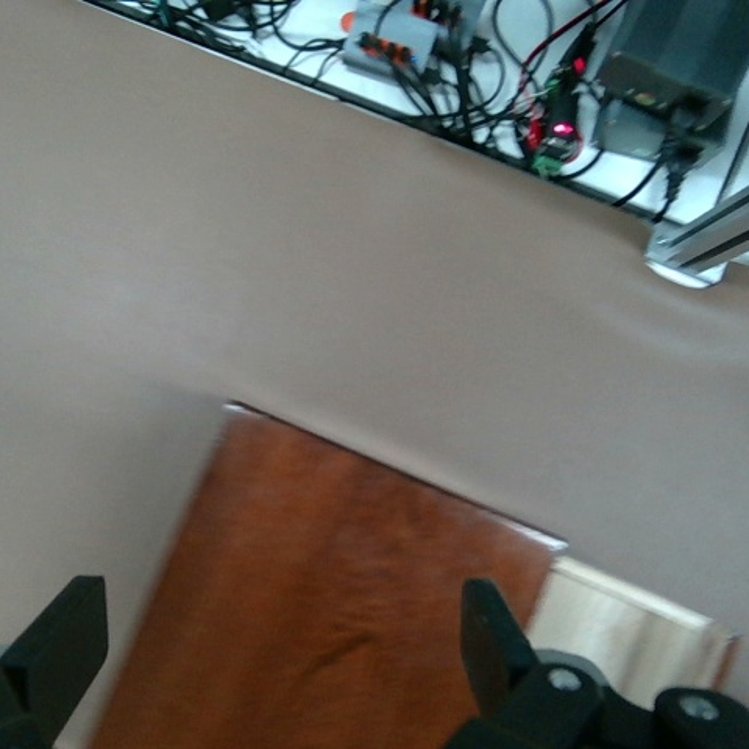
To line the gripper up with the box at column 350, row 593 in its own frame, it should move 3.0 cm right and 11.0 cm down.
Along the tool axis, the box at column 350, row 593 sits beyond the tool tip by 25.3 cm.
